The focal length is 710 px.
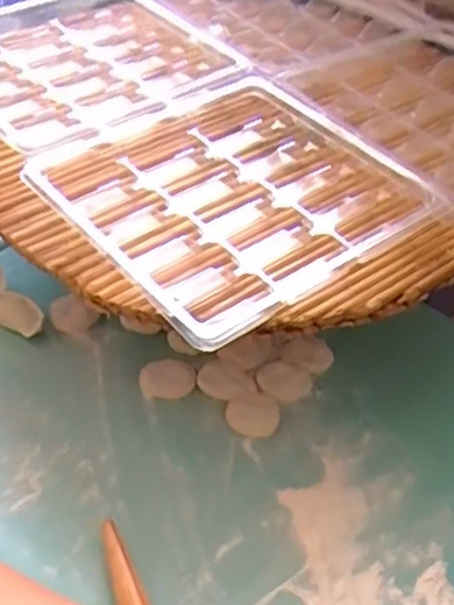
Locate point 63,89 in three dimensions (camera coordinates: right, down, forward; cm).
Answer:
(-13.2, -17.1, 59.3)

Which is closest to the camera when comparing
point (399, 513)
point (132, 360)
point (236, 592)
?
point (236, 592)

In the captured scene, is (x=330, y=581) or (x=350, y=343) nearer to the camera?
(x=330, y=581)

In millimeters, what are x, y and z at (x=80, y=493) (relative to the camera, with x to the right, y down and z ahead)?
(-98, 128, 465)

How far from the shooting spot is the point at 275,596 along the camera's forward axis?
422 millimetres

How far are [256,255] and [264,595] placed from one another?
21.3 centimetres

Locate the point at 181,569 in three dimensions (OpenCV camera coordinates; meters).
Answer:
(-0.028, 0.166, 0.427)

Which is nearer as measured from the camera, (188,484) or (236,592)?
(236,592)

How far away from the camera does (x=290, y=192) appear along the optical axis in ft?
1.69

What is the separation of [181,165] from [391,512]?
28.8 cm

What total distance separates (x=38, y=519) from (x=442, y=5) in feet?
1.98

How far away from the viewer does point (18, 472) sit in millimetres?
470

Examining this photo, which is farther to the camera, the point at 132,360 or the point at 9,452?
the point at 132,360

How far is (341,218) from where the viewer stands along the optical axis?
19.45 inches

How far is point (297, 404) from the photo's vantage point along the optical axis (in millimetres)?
530

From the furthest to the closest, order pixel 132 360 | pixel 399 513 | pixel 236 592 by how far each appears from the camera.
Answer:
pixel 132 360 → pixel 399 513 → pixel 236 592

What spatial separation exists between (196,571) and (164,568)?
0.02 metres

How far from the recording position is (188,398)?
0.53 meters

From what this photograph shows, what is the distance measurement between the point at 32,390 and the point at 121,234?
15.2 centimetres

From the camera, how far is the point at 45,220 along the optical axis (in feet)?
1.58

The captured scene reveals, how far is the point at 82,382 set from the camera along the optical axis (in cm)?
53.6

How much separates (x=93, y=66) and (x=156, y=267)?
0.23m

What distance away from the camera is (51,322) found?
57.3 centimetres
